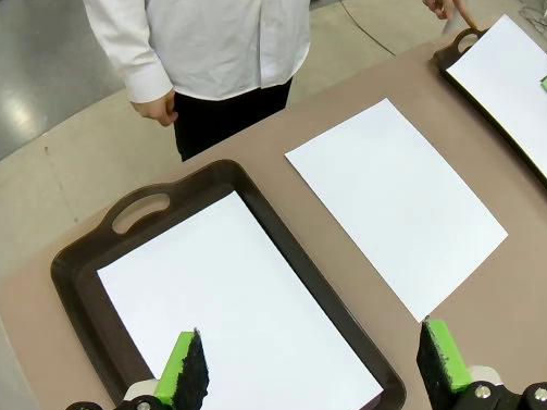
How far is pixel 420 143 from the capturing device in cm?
58.6

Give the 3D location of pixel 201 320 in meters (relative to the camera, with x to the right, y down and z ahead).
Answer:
(-0.087, 0.137, 0.452)

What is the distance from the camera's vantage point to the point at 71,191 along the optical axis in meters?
1.451

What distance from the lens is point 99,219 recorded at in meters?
0.498

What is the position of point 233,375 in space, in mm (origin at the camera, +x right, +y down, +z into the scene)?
(-48, 198, 426)

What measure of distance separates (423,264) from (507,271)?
14.3 centimetres

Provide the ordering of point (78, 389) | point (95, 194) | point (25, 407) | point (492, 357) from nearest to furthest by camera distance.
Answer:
1. point (78, 389)
2. point (492, 357)
3. point (25, 407)
4. point (95, 194)

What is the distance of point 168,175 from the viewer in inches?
20.86

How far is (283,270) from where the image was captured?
48.4 centimetres

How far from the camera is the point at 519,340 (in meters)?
0.458

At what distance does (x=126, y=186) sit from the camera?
1.470 metres

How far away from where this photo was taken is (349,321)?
0.446m

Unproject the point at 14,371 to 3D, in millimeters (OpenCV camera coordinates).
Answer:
(-974, 612, 1148)

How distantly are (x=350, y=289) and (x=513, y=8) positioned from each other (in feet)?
9.132

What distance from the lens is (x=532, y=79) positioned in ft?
1.985

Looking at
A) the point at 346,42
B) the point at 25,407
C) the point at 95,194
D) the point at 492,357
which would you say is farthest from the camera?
the point at 346,42

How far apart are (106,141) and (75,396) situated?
1.331 meters

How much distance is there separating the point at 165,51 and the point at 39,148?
1.252 meters

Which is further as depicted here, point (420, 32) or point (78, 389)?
point (420, 32)

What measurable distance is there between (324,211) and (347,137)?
5.12 inches

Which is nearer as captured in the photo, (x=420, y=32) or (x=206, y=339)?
(x=206, y=339)

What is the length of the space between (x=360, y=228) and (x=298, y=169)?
120mm

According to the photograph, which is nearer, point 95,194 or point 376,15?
point 95,194
